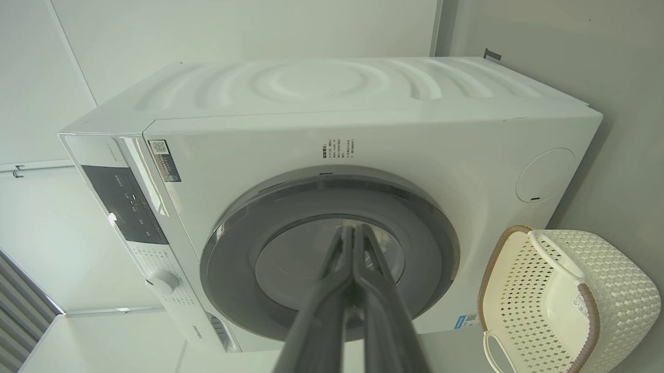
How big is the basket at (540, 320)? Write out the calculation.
Real size ≈ 30.5 cm
Edge pixels: (494, 370), (611, 245)
Size in pixels = √((611 − 494)² + (370 − 245)²) = 171 px
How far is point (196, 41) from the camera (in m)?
0.840
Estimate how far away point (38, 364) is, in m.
1.205
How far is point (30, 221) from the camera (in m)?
1.102
